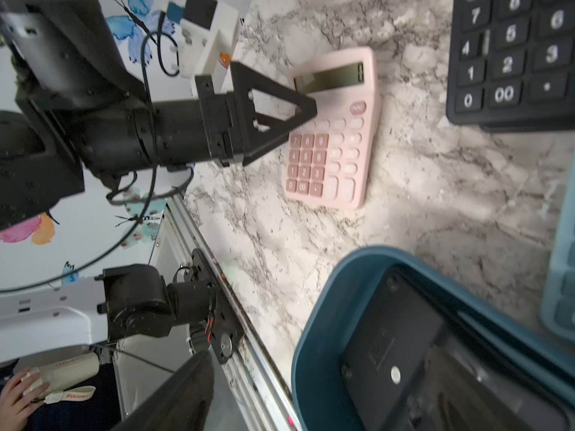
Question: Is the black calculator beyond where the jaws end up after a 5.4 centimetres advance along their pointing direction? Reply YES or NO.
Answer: YES

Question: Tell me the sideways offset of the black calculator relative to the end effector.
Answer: 13.5 centimetres to the right

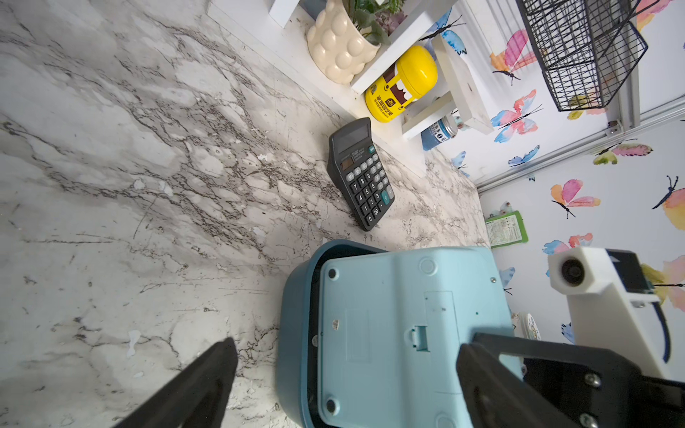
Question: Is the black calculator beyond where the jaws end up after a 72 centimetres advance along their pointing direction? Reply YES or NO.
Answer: NO

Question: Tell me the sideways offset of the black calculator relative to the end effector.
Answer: 1.5 centimetres to the right

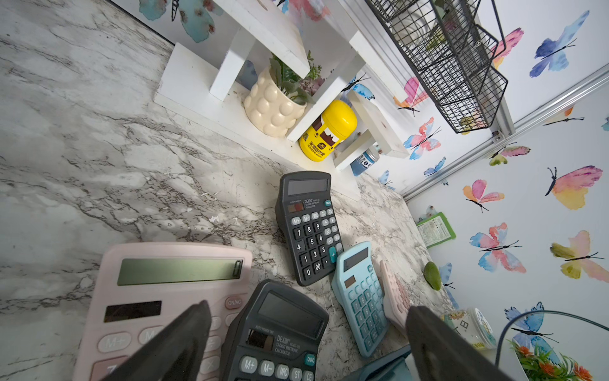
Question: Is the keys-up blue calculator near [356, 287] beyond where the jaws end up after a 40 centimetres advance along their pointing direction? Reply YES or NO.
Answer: NO

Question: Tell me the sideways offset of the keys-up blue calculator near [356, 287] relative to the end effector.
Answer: 8.0 centimetres to the right

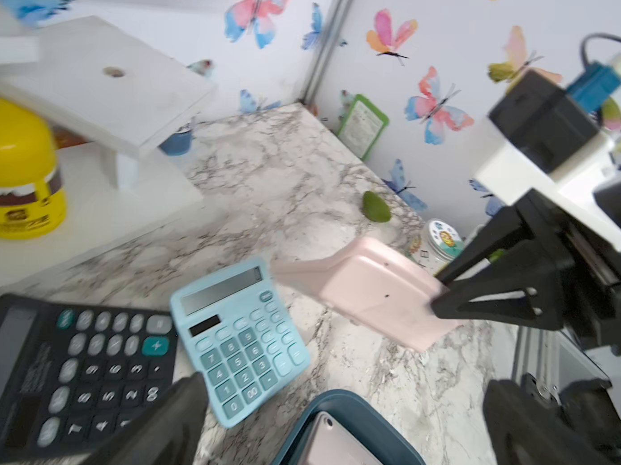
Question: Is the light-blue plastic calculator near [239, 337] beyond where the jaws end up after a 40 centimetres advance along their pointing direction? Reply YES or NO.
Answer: NO

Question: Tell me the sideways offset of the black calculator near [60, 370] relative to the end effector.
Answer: 24.4 centimetres to the left

